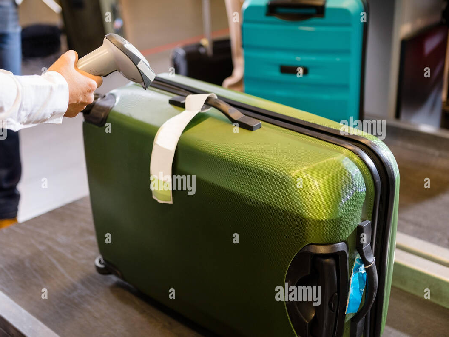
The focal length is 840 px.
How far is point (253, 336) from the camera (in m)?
1.804
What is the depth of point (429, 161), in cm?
282.6
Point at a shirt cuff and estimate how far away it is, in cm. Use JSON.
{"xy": [43, 98], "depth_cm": 156.2}
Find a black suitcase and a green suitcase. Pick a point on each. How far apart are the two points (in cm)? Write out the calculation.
Black suitcase: at (204, 62), depth ≈ 347.8 cm
Green suitcase: at (249, 221), depth ≈ 168.0 cm
Gap in the image plane ≈ 62.2 cm
Depth gap = 347.8 − 168.0 = 179.8 cm
Distance = √(gap in the image plane² + depth gap²) = √(62.2² + 179.8²) = 190.3 cm
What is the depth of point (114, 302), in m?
2.154
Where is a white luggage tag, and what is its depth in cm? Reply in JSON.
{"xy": [170, 146], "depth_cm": 175.5}
